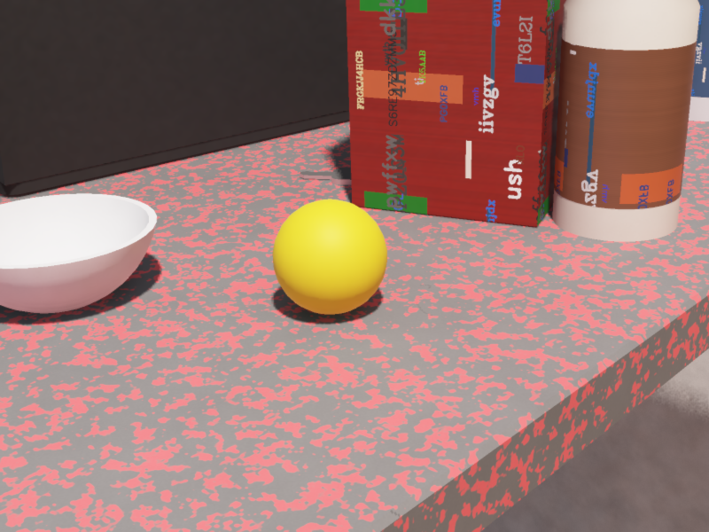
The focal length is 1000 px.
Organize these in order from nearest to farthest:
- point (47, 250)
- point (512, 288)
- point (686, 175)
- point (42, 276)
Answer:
point (42, 276), point (512, 288), point (47, 250), point (686, 175)

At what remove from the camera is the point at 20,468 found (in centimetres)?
28.8

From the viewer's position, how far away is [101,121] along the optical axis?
0.53 meters

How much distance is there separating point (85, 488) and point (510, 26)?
0.26 meters

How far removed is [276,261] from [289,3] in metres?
0.26

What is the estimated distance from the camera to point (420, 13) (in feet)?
1.45

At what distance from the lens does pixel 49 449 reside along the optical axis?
296 millimetres

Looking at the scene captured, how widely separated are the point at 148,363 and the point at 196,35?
10.15 inches

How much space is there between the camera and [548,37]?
1.400 ft

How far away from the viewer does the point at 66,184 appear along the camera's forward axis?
1.747ft

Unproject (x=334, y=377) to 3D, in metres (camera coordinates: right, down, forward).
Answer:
(-0.007, 0.037, 0.333)

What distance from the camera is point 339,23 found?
0.61 metres

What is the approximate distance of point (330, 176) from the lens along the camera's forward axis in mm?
530

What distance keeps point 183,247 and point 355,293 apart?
0.383 ft

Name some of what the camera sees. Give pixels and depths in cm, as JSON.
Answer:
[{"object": "laptop", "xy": [159, 82], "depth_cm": 54.4}]

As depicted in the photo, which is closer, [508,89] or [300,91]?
[508,89]

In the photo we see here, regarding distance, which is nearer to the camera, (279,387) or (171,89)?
(279,387)

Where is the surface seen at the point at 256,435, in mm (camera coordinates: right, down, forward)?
(-29, 51, 301)
